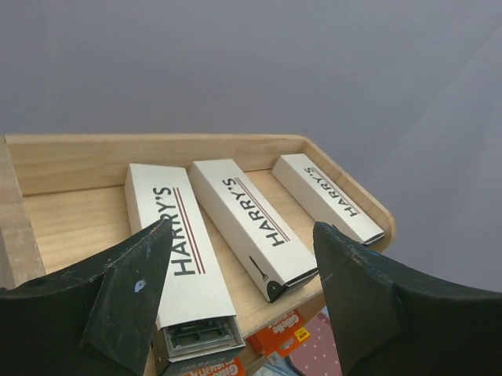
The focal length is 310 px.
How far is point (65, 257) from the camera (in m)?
0.232
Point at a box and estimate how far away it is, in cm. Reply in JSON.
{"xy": [276, 258], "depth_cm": 27.8}
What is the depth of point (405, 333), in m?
0.064
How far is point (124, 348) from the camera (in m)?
0.093
